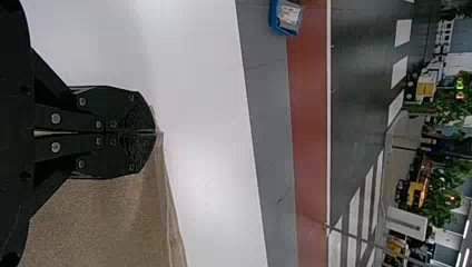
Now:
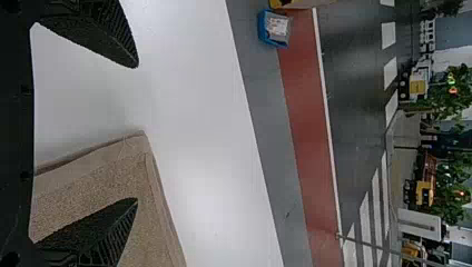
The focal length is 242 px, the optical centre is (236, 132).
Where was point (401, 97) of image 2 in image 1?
[407, 97]
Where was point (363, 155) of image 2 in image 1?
[360, 151]
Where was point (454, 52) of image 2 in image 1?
[468, 57]
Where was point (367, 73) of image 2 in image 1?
[376, 71]
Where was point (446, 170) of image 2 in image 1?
[441, 174]
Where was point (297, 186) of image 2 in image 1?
[291, 175]
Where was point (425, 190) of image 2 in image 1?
[417, 192]
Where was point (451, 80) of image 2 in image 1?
[459, 85]
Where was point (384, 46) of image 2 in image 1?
[397, 43]
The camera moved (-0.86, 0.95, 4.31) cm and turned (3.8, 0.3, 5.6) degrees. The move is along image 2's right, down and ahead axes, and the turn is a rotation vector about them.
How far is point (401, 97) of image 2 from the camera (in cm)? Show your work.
In image 1: (407, 97)
Lens distortion: small
With the camera's turn undone = (407, 97) rotated by (-3.8, -0.3, -5.6) degrees = (400, 97)
Parallax in x = 400 − 401 = -1 px, too small to triangulate
Estimated depth ≈ 750.6 cm
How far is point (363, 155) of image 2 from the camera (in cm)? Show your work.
In image 1: (360, 151)
Lens distortion: small
With the camera's turn undone = (360, 151) rotated by (-3.8, -0.3, -5.6) degrees = (361, 155)
Parallax in x = 361 − 363 = -2 px, too small to triangulate
Estimated depth ≈ 423.4 cm
